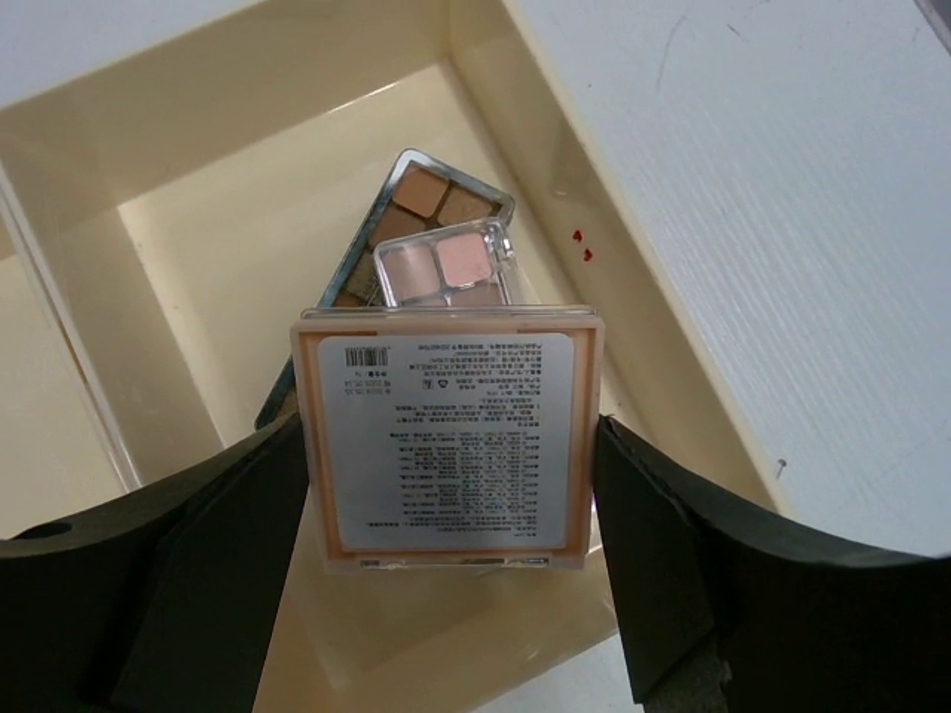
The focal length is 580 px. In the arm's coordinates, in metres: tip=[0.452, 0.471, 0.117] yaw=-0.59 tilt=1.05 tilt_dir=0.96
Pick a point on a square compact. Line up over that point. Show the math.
Square compact: at (449, 431)
Spot straight below the gripper: (451, 430)
Gap right in the image ≈ 0.001 m
Gap up in the image ≈ -0.001 m
Image right, in the arm's axes = (cos(yaw), sin(yaw)) = (cos(-0.59), sin(-0.59)) = (0.831, -0.556)
Image up, in the arm's axes = (-sin(yaw), cos(yaw)) = (0.556, 0.831)
Move = gap right × image right + gap up × image up = 0.001 × (0.831, -0.556) + (-0.001) × (0.556, 0.831) = (0.000, -0.001) m
Goal = tip + move = (0.452, 0.471) + (0.000, -0.001) = (0.452, 0.470) m
Distance to move = √(0.000² + (-0.001)²) = 0.001 m
Lined up before moving (within 0.02 m)? 0.001 < 0.02, so yes
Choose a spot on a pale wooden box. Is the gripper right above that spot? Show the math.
Pale wooden box: at (491, 89)
Spot straight below the gripper: (451, 430)
Gap right in the image ≈ 0.013 m
Gap up in the image ≈ 0.135 m
Image right, in the arm's axes = (cos(yaw), sin(yaw)) = (cos(-0.59), sin(-0.59)) = (0.831, -0.556)
Image up, in the arm's axes = (-sin(yaw), cos(yaw)) = (0.556, 0.831)
Move = gap right × image right + gap up × image up = 0.013 × (0.831, -0.556) + 0.135 × (0.556, 0.831) = (0.086, 0.105) m
Goal = tip + move = (0.452, 0.471) + (0.086, 0.105) = (0.538, 0.576) m
Distance to move = √(0.086² + 0.105²) = 0.136 m
Lined up (within 0.02 m)? 0.136 ≥ 0.02, so no
